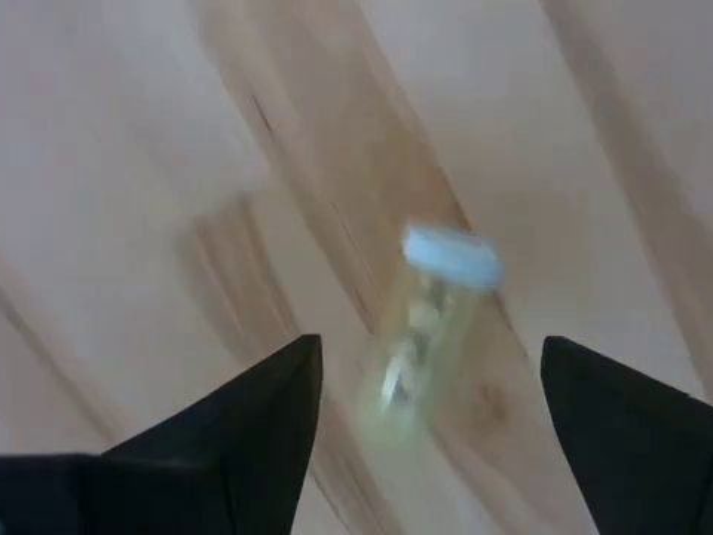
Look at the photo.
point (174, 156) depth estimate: 5.6 inches
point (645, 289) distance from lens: 5.5 inches
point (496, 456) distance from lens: 6.2 inches
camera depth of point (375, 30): 5.1 inches
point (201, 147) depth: 5.6 inches
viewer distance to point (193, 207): 5.7 inches
